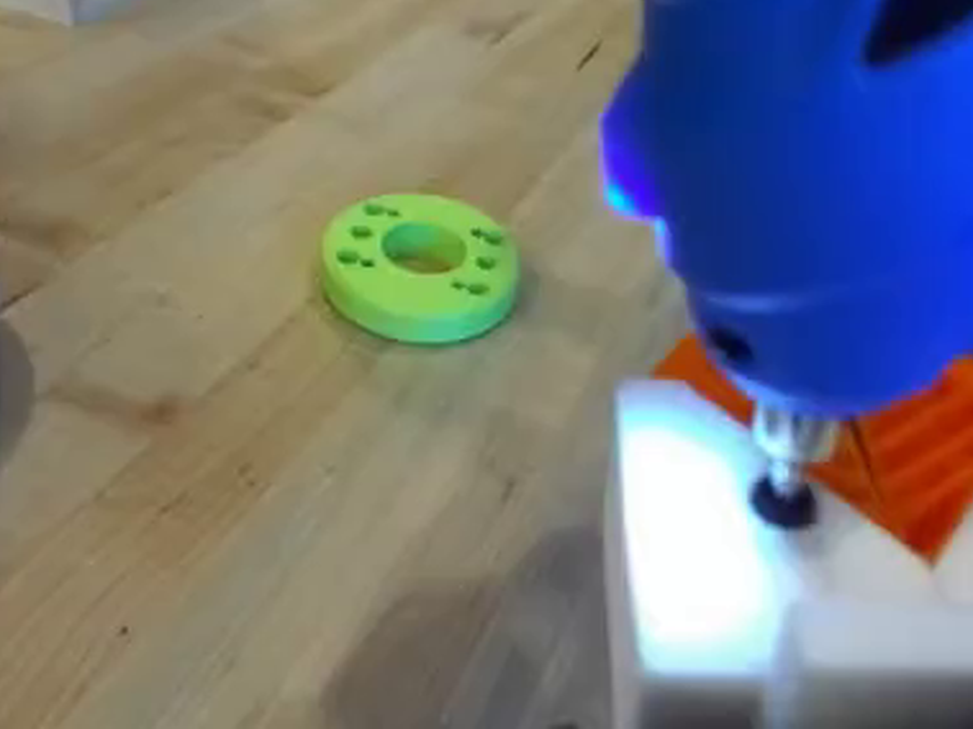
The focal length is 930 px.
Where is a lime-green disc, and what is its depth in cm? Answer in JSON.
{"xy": [419, 257], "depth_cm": 43.3}
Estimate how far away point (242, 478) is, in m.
0.327
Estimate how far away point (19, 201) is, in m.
0.415
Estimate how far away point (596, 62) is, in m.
0.654
